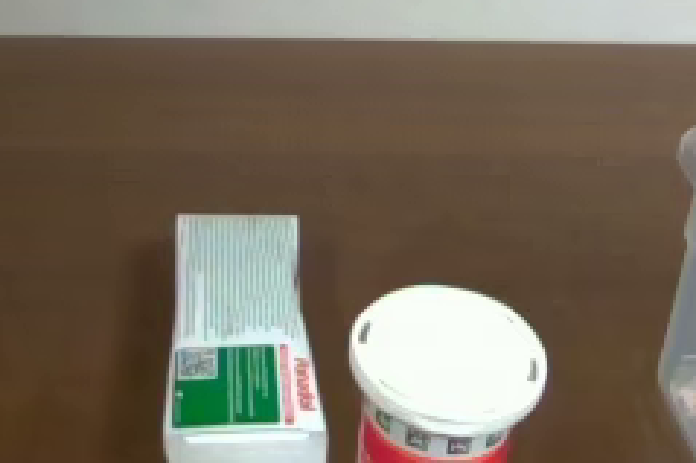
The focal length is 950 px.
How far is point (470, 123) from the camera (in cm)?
52.4
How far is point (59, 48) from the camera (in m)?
0.609
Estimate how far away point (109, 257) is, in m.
0.416
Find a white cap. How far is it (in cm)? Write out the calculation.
Pixel: (447, 356)
Edges: (353, 361), (546, 361)
Span in pixels = 546 - 353 = 193 px
Actual span ~ 3.3 cm
Depth = focal length * actual span / span in pixels = 950 * 3.3 / 193 = 16.2 cm
